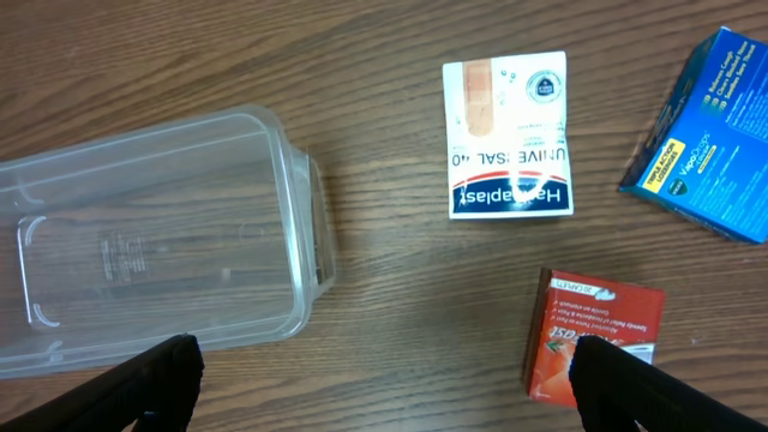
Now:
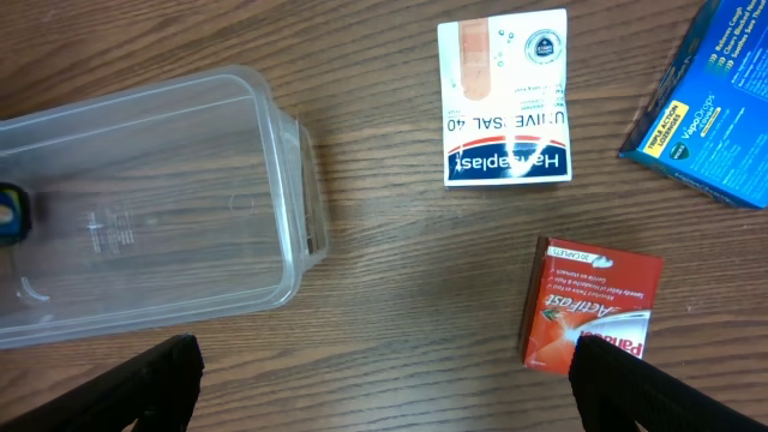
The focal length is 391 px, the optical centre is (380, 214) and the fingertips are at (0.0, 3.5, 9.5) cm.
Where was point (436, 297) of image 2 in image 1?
[440, 326]
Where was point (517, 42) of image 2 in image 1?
[519, 82]
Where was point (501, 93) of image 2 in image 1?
[503, 129]
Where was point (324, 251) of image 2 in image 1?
[332, 280]
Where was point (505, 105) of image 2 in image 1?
[508, 141]
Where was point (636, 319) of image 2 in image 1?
[640, 352]
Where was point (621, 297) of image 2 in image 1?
[624, 329]
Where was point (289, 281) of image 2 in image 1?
[300, 311]
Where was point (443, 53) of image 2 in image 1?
[448, 91]
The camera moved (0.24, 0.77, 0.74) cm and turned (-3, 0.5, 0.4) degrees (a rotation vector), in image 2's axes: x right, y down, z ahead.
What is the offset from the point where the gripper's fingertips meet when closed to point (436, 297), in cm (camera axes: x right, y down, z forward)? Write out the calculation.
Same point in image 1: (440, 326)
Lens distortion: small
With the camera's turn undone = (440, 326) rotated by (3, -0.5, -0.4) degrees = (436, 304)
Parallax in y = 304 - 297 = 7 px, too small to triangulate
Estimated depth ≈ 29.4 cm
Right of the camera = (x - centre x) * depth / focal length = (436 - 380) * 29.4 / 391 = 4.2 cm
Down from the camera = (y - centre y) * depth / focal length = (297 - 214) * 29.4 / 391 = 6.2 cm
From the fingertips = (right, down, depth) - fingertips = (4.2, 6.2, 29.4) - (0.0, 3.5, 9.5) = (4.2, 2.7, 19.9) cm
Is that point where the fingertips would close? no
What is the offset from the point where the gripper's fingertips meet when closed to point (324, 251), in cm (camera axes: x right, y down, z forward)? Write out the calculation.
Same point in image 1: (332, 280)
Lens distortion: small
With the camera's turn undone = (332, 280) rotated by (3, -0.5, -0.4) degrees = (329, 260)
Parallax in y = 260 - 251 = 9 px, too small to triangulate
Estimated depth ≈ 29.9 cm
Right of the camera = (x - centre x) * depth / focal length = (324 - 380) * 29.9 / 391 = -4.3 cm
Down from the camera = (y - centre y) * depth / focal length = (251 - 214) * 29.9 / 391 = 2.8 cm
From the fingertips = (right, down, depth) - fingertips = (-4.3, 2.8, 29.9) - (0.0, 3.5, 9.5) = (-4.3, -0.7, 20.4) cm
Is that point where the fingertips would close? no
